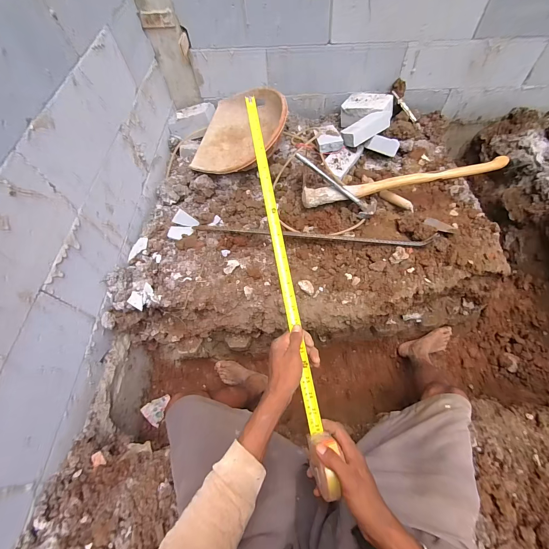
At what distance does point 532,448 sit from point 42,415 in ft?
3.602

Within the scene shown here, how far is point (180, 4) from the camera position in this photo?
1.021 metres

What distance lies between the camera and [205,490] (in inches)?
15.77

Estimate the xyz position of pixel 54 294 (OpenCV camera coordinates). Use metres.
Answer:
(-0.517, 0.043, 0.710)

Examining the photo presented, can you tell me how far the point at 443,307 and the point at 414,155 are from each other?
0.654 m

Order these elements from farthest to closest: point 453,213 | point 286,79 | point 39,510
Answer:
point 286,79, point 453,213, point 39,510

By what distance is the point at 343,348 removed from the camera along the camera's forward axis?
1160 mm

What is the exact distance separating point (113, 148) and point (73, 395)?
720mm

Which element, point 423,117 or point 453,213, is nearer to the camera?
point 453,213

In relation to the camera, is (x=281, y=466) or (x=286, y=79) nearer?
(x=281, y=466)

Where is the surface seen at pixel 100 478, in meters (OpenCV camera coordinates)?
(-0.402, 0.474, 0.718)

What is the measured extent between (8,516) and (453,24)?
6.470 feet

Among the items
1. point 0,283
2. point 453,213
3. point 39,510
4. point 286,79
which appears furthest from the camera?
point 286,79

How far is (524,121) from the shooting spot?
1249mm

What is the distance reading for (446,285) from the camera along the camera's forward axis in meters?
0.878

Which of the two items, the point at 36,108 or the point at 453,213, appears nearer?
the point at 36,108

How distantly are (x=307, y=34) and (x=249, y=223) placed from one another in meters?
0.811

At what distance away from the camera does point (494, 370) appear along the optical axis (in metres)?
1.062

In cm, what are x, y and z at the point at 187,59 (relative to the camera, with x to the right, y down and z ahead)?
(-36.2, -91.2, 117.1)

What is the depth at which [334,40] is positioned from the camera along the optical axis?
108.9cm

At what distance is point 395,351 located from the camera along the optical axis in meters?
1.125

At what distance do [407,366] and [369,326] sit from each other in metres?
0.249

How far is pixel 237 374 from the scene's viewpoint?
3.682 feet
